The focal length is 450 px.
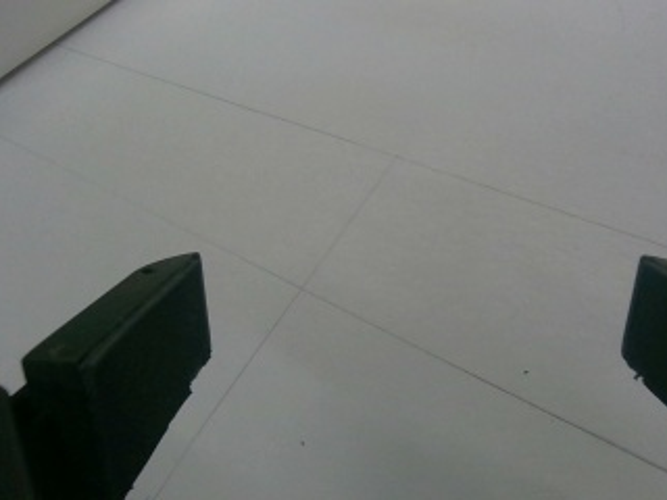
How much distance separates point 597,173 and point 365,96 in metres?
0.143

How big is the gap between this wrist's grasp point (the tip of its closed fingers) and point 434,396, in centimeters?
8.7

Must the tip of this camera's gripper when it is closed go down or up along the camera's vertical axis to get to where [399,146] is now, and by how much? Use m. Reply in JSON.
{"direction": "up", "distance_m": 0.067}

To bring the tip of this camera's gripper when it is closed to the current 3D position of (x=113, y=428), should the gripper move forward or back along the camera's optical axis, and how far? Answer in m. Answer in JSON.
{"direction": "back", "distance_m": 0.045}

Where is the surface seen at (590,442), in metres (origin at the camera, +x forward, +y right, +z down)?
(0.157, 0.094, 0.070)

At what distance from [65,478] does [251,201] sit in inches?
7.84

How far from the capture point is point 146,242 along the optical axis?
0.254 meters

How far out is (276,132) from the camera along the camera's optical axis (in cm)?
28.1

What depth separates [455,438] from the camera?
168mm

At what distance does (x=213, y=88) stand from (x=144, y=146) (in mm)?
62

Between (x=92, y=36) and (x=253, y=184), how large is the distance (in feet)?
0.792

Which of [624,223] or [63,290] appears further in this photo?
[63,290]

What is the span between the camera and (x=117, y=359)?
0.066m

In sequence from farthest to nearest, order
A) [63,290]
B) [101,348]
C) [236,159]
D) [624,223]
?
[236,159] → [63,290] → [624,223] → [101,348]

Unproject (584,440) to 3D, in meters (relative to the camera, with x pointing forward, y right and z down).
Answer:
(0.157, 0.092, 0.070)

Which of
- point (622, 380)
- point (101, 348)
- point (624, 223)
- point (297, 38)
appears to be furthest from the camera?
point (297, 38)

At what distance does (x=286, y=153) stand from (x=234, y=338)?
115mm

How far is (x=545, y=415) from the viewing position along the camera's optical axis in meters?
0.165

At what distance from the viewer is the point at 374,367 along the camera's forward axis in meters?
0.190

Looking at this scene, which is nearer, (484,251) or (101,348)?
(101,348)

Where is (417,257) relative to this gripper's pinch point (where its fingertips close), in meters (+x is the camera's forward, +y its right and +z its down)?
(0.103, 0.022, -0.005)

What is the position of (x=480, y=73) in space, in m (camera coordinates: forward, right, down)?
(0.274, 0.092, -0.110)

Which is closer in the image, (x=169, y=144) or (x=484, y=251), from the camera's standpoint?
(x=484, y=251)

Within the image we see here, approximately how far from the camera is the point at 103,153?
0.304 metres

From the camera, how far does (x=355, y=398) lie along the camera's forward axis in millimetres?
184

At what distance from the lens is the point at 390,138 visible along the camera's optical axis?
25.9 centimetres
